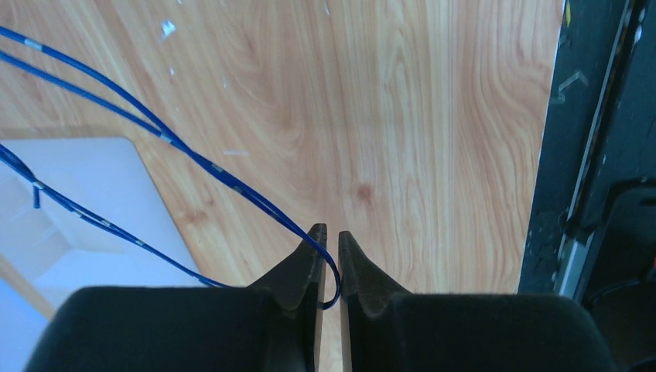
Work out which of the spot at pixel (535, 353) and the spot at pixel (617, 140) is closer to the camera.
spot at pixel (535, 353)
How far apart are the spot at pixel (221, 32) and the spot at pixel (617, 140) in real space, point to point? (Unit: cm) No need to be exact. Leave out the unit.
24
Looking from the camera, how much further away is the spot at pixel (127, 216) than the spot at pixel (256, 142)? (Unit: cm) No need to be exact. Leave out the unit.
9
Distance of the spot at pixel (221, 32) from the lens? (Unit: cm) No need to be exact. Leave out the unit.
21
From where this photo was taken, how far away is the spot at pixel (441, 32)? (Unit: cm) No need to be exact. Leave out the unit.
18
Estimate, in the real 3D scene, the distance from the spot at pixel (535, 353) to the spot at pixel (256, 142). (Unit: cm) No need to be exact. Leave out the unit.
24
